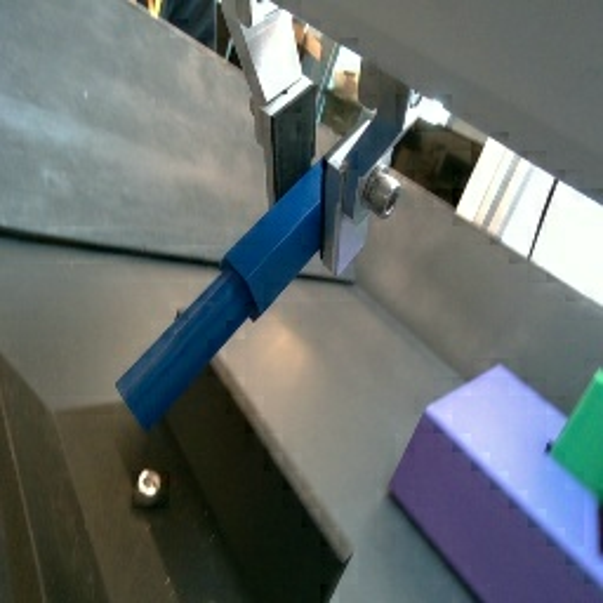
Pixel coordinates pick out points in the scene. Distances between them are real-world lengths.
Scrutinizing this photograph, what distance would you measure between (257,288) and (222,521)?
0.280 ft

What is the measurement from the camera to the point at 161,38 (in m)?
0.392

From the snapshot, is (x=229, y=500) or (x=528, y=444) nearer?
(x=229, y=500)

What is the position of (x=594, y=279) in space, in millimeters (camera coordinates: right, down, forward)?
(905, -49, 1099)

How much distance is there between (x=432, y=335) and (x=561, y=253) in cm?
88.3

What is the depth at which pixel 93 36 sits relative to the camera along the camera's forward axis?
0.331m

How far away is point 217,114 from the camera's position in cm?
43.4

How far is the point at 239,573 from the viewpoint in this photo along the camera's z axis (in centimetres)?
14.9

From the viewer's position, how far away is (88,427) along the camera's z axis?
0.546 ft

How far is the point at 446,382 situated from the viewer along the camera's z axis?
0.463m

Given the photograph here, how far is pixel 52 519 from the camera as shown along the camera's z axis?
112 mm

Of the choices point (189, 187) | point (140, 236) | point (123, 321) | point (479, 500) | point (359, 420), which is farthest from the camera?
point (189, 187)

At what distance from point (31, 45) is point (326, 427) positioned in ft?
1.053

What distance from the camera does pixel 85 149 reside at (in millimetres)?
303

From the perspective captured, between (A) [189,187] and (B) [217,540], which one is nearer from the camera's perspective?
(B) [217,540]

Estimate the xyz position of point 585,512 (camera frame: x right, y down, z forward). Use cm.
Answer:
(17.8, 9.7, 22.4)

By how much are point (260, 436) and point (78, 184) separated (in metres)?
0.244

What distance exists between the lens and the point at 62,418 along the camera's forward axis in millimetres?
164

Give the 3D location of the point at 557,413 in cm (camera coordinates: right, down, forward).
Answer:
(26.4, 8.5, 36.7)

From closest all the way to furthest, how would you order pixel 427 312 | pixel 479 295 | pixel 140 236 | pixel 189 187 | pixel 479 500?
pixel 479 500 < pixel 140 236 < pixel 189 187 < pixel 479 295 < pixel 427 312

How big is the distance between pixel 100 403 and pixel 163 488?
0.060 meters

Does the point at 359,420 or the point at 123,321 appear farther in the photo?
the point at 359,420

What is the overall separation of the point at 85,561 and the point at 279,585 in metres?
0.068
